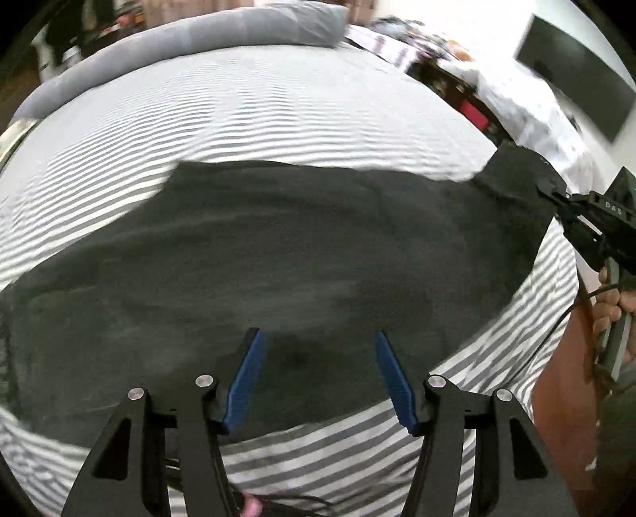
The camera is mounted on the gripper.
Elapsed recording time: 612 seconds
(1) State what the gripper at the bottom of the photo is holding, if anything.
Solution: The gripper at the bottom isn't holding anything.
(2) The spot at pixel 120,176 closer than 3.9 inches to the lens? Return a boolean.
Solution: false
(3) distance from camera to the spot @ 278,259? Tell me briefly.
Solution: Around 7.9 inches.
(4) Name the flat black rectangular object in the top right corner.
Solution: A TV or monitor screen.
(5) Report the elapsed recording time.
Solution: The elapsed recording time is 612 seconds.
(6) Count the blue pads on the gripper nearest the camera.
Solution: There are two blue pads.
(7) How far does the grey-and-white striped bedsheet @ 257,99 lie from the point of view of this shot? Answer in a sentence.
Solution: The grey-and-white striped bedsheet @ 257,99 sits about 13.2 inches away.
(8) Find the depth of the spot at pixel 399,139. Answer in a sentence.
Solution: It's about 13.3 inches away.
